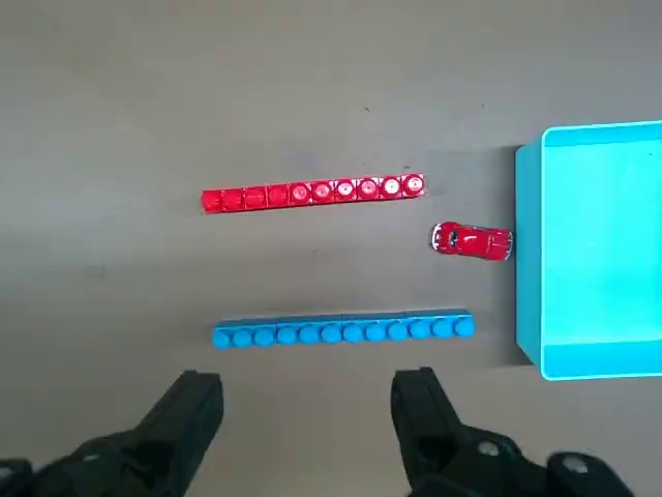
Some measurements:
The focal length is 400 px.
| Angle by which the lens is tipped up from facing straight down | 6 deg |
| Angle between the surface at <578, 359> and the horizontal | 76 deg |
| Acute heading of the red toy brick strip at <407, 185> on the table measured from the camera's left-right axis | 5 deg |
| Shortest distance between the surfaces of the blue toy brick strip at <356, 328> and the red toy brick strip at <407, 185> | 159 mm |
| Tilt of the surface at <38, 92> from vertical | 90 deg |
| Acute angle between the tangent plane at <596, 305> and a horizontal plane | 0 deg |
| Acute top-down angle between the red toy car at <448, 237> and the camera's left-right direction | 7 deg |
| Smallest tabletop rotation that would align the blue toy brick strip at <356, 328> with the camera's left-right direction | 3 deg |
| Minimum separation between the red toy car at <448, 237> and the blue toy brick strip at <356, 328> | 77 mm |
